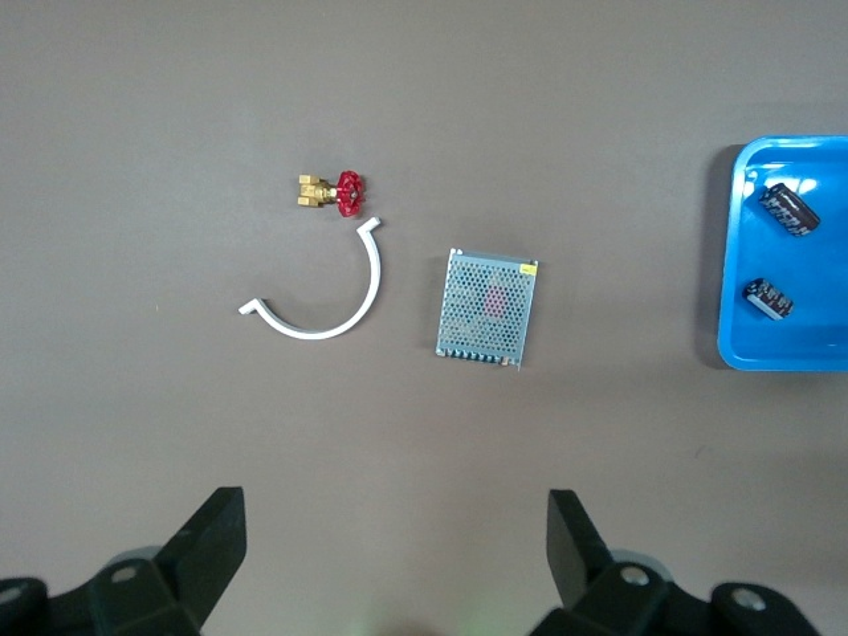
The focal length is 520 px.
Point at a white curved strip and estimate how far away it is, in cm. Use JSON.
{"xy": [257, 305], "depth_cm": 61.1}
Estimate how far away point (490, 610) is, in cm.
68.9
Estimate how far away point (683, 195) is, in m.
0.600
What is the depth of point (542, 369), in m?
0.636
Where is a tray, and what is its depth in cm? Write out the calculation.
Position in the image: (808, 265)
Edges: (783, 137), (783, 370)
Span in the image = 370 - 137 = 233 px
True span ~ 26.4 cm
Distance = focal length * true span / span in the image = 520 * 26.4 / 233 = 58.9 cm
